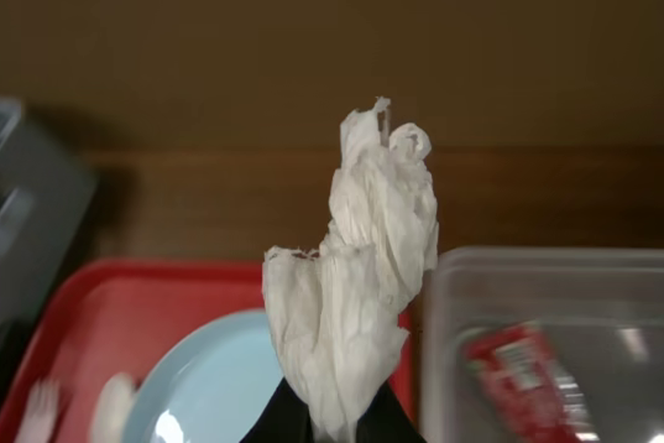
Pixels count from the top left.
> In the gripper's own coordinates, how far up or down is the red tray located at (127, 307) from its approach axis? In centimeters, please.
13.8 down
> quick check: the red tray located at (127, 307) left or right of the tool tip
left
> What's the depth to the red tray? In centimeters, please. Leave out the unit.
34.0
